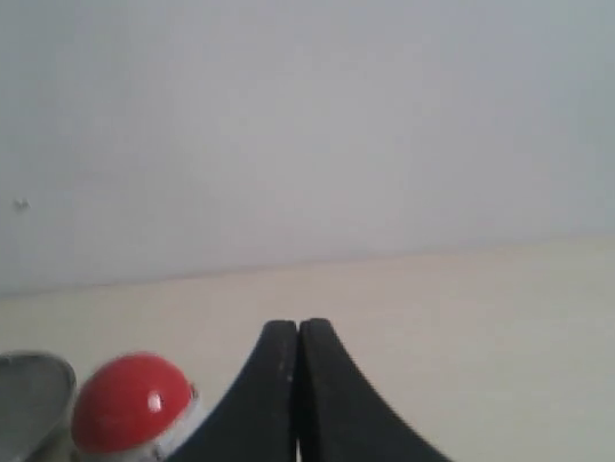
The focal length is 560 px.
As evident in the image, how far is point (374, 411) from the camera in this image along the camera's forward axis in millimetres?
83

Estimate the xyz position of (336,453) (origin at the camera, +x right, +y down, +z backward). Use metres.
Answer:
(0.004, 0.028, -0.072)

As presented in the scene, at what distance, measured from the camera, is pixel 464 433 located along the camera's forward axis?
1.373 feet

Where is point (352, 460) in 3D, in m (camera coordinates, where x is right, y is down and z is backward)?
(0.005, 0.028, -0.070)

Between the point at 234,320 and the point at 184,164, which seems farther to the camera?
the point at 184,164

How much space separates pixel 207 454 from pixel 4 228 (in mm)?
744

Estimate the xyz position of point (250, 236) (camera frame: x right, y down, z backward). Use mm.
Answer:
(-71, 6, -700)

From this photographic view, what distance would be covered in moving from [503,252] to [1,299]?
0.65 m

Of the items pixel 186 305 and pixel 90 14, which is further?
pixel 186 305

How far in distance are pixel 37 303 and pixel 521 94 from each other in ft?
2.09

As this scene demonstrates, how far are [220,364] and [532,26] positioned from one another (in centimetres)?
46.2

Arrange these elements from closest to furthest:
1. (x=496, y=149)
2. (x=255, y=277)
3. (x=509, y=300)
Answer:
1. (x=509, y=300)
2. (x=496, y=149)
3. (x=255, y=277)

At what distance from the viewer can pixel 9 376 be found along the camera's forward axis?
0.56 meters

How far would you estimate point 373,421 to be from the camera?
0.08m

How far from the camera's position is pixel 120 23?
59.7 centimetres

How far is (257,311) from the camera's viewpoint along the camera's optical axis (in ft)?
2.05

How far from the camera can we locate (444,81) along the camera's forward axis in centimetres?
60.8

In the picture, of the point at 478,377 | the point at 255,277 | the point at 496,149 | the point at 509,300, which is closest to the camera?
the point at 478,377

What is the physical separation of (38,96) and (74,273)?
0.23m

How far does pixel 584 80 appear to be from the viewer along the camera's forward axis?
60.1cm

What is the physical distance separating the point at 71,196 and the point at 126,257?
4.03 inches

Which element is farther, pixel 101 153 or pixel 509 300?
pixel 101 153

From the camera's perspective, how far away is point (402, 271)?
660 millimetres
